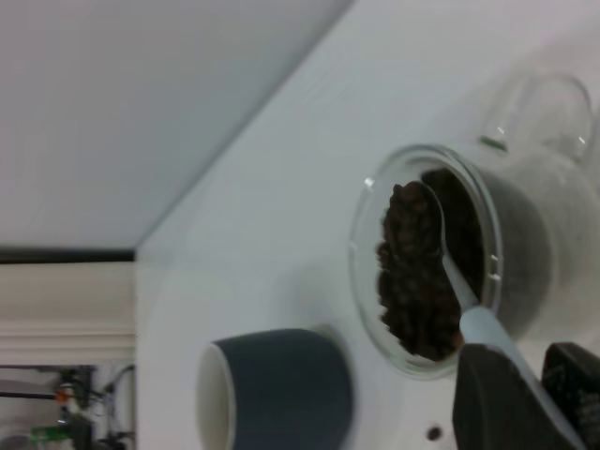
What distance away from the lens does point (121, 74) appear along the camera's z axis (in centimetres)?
49.1

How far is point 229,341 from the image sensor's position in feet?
1.23

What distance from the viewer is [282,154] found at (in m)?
0.49

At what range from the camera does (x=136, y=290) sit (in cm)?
94.8

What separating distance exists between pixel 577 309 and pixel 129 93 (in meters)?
0.42

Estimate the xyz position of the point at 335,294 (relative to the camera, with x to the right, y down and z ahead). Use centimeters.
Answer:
(2.8, 4.6, 40.5)

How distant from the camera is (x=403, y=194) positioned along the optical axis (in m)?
0.23

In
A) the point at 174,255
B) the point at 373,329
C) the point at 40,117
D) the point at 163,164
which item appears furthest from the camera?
the point at 174,255

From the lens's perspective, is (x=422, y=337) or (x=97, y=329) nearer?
(x=422, y=337)

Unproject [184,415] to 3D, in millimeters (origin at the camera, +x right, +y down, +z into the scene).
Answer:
(-136, 227, 702)

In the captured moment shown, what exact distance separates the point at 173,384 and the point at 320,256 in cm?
40.5

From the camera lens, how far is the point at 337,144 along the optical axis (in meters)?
0.41

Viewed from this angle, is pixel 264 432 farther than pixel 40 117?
No

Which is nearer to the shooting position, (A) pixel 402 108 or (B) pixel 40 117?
(A) pixel 402 108

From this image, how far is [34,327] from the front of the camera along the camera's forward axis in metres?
0.89

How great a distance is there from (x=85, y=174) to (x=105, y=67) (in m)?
0.22

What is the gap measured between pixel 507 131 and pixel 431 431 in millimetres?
164

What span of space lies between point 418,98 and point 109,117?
0.34 metres

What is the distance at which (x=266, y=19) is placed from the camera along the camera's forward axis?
17.06 inches

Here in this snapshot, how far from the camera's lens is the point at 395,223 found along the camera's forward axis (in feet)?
0.77

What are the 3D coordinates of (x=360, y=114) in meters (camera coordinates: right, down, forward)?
(0.044, -0.078, 0.387)

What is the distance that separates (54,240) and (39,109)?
0.40m

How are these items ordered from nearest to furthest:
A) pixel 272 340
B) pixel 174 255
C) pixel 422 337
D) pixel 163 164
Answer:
pixel 422 337 < pixel 272 340 < pixel 163 164 < pixel 174 255
